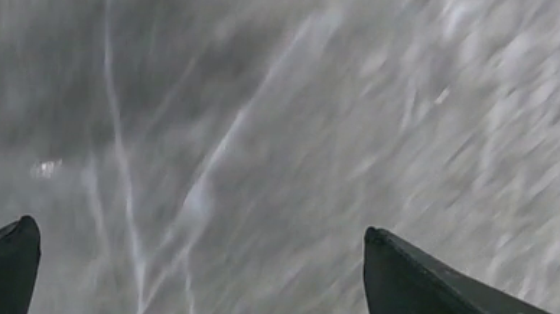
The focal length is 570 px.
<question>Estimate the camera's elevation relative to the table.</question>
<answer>It's 19.4 centimetres up.</answer>
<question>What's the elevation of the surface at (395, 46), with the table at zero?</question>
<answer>Its height is 0.0 centimetres.</answer>
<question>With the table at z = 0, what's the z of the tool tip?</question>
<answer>I'd estimate 6.9 centimetres.</answer>
